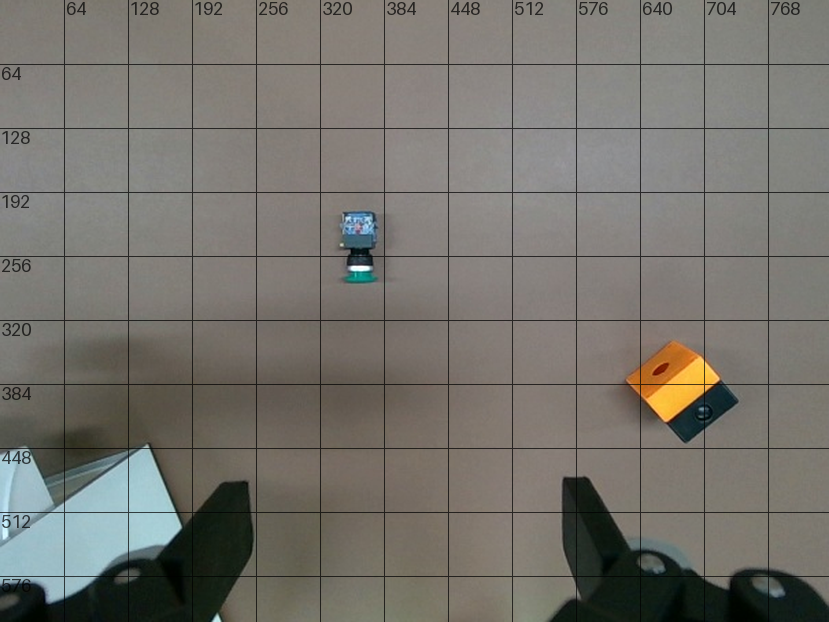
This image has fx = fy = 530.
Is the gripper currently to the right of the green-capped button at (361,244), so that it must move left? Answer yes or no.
Yes.

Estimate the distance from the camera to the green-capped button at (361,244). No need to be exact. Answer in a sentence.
The distance from the camera to the green-capped button at (361,244) is 59 centimeters.

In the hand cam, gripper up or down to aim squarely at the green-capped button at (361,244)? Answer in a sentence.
For the jaws to point directly at the green-capped button at (361,244), the camera frame direction is up.

